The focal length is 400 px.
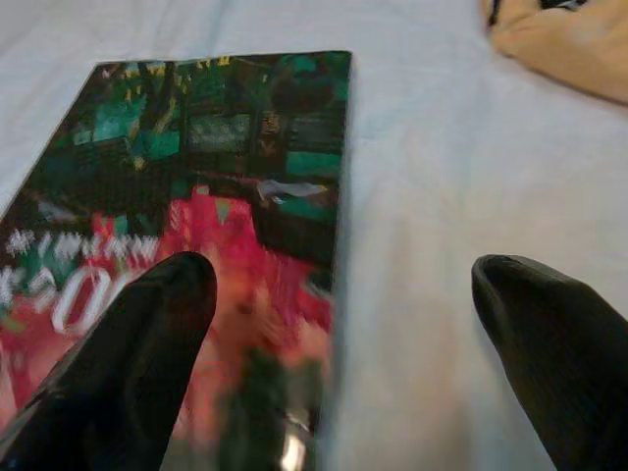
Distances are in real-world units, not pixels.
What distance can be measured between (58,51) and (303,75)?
20.6 cm

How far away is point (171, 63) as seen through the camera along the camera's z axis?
20.7 cm

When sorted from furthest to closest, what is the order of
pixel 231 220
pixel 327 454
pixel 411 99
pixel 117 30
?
pixel 117 30 → pixel 411 99 → pixel 231 220 → pixel 327 454

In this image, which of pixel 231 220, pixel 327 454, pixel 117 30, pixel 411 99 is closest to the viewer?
pixel 327 454

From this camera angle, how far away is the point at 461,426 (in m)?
0.109

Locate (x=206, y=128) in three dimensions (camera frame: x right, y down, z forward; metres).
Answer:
(-0.046, -0.046, 0.176)

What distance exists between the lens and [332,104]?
0.573ft

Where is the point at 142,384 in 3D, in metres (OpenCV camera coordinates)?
(-0.027, 0.024, 0.064)

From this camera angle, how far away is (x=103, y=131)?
0.185 m

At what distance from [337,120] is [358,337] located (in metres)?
0.091

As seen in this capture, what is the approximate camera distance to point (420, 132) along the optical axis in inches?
6.74

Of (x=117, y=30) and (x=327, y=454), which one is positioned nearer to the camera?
(x=327, y=454)

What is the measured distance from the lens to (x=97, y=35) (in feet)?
0.940

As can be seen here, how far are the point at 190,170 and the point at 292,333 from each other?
3.22 inches

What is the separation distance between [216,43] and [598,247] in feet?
0.750

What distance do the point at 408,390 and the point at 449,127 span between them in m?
0.110

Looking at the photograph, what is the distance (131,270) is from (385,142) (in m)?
0.111

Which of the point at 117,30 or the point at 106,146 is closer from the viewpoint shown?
the point at 106,146

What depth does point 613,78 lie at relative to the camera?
16.1 centimetres

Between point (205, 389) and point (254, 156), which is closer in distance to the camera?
point (205, 389)

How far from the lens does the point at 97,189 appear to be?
6.46 inches

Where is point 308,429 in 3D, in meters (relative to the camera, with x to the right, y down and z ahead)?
(-0.001, 0.053, 0.109)

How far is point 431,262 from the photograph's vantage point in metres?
0.137
